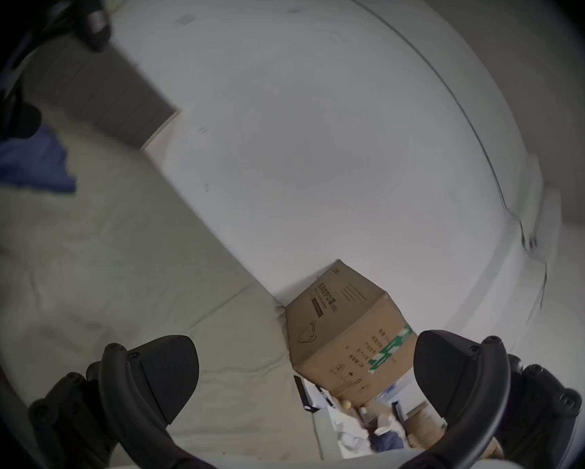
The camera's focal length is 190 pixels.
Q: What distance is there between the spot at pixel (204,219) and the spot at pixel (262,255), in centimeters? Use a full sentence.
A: A straight line from the spot at pixel (204,219) to the spot at pixel (262,255) would be 43 cm long.
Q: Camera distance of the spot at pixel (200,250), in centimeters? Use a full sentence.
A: From the viewpoint of this photo, the spot at pixel (200,250) is 77 cm away.
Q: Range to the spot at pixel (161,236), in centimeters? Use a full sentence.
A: The spot at pixel (161,236) lies at roughly 57 cm from the camera.
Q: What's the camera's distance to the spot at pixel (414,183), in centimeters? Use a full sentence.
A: In this image, the depth of the spot at pixel (414,183) is roughly 126 cm.
